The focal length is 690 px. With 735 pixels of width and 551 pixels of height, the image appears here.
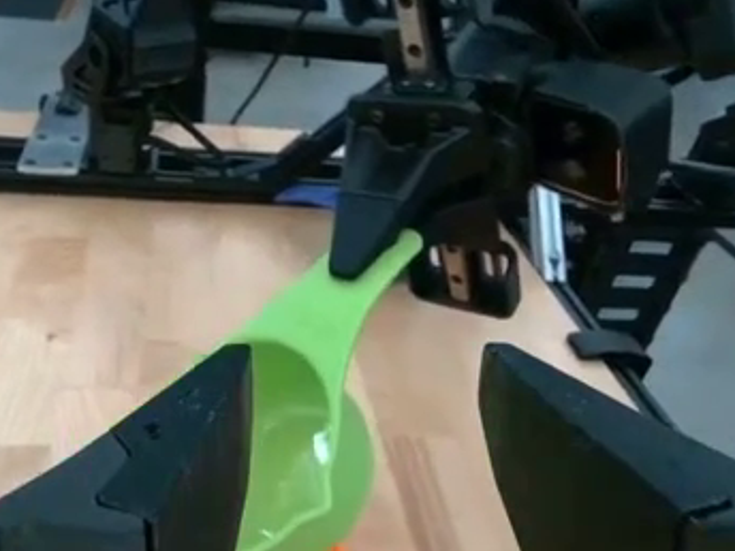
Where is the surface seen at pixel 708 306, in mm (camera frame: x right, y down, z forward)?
(1112, 101, 2380)

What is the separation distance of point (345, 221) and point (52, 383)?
0.237 meters

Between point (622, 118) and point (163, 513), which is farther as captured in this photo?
point (622, 118)

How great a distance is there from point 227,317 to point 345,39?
60.6cm

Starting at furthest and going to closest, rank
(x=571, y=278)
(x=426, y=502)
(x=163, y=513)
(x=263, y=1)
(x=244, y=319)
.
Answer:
(x=263, y=1), (x=571, y=278), (x=244, y=319), (x=426, y=502), (x=163, y=513)

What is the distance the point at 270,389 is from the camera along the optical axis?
0.264 m

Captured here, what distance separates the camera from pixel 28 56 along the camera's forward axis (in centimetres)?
303.6

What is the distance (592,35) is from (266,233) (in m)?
0.337

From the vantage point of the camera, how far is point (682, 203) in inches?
29.10

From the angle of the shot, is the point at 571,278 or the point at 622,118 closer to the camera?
the point at 622,118

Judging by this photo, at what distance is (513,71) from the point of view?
286 millimetres

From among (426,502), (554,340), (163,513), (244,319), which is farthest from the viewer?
(554,340)

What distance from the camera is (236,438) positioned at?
94 millimetres

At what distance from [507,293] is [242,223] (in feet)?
1.014

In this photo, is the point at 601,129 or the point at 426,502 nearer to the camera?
the point at 601,129

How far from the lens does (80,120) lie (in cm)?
63.7

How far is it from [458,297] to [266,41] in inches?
27.64

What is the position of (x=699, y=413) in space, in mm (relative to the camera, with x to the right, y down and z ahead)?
(857, 358, 1884)

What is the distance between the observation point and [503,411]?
9.8cm

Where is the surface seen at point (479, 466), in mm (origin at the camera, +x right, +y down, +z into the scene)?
(64, 111, 410)

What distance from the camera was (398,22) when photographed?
0.270 meters

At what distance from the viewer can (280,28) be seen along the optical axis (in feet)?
3.061

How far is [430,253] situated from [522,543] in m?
0.270
